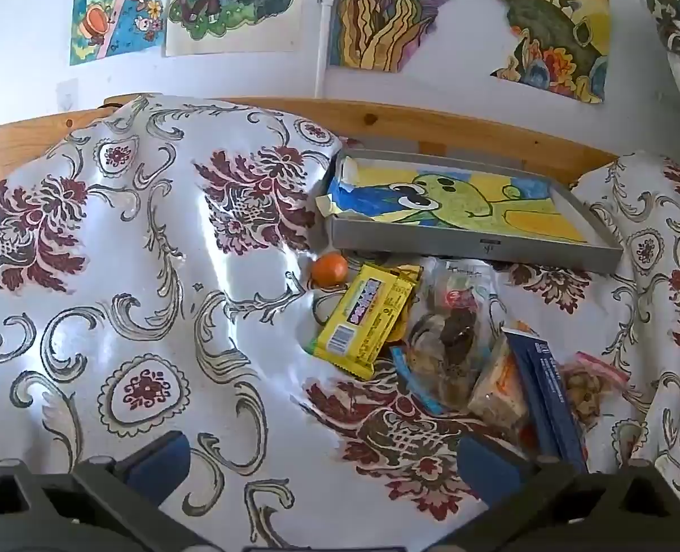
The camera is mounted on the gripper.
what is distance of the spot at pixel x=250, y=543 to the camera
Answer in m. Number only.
0.163
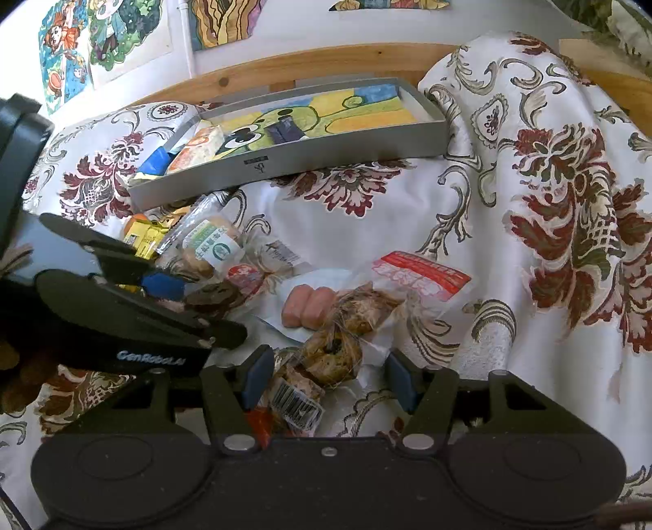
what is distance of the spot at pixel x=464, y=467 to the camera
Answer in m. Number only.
0.044
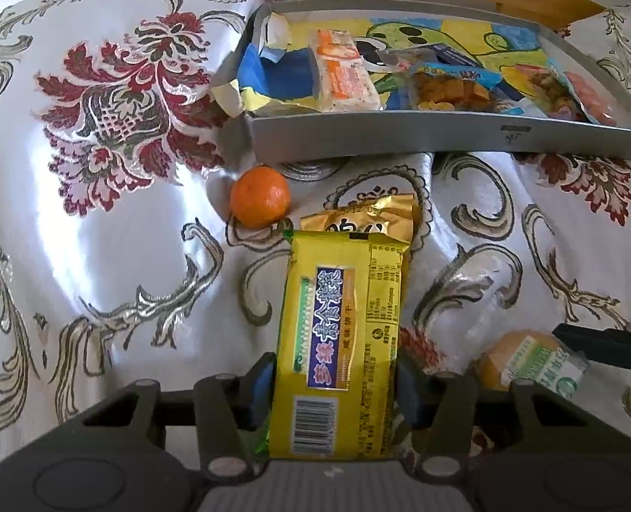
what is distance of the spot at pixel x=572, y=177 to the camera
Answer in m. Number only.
0.213
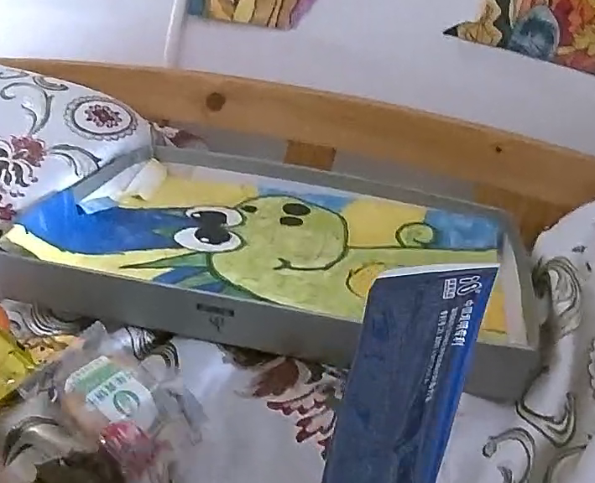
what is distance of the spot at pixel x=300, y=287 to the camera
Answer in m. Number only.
0.442
